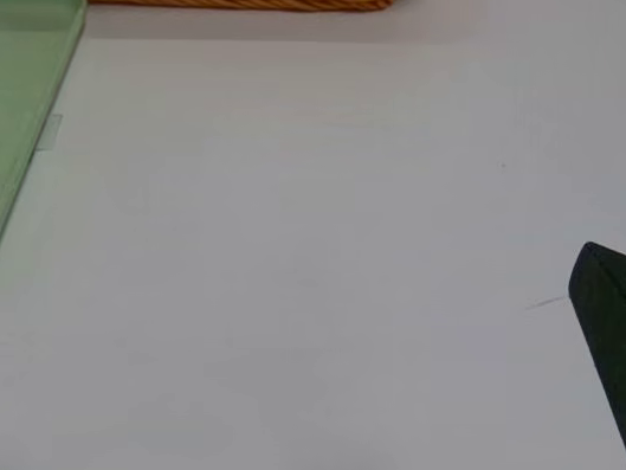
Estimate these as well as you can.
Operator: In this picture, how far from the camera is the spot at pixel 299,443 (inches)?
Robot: 8.7 inches from the camera.
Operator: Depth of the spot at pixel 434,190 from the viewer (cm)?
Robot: It's roughly 32.9 centimetres from the lens.
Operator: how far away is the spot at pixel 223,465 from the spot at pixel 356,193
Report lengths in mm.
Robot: Roughly 144 millimetres.
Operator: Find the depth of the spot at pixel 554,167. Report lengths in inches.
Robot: Somewhere near 13.8 inches.
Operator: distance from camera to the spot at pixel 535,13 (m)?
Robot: Maybe 0.481 metres.
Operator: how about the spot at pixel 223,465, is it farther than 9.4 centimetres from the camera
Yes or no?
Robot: yes
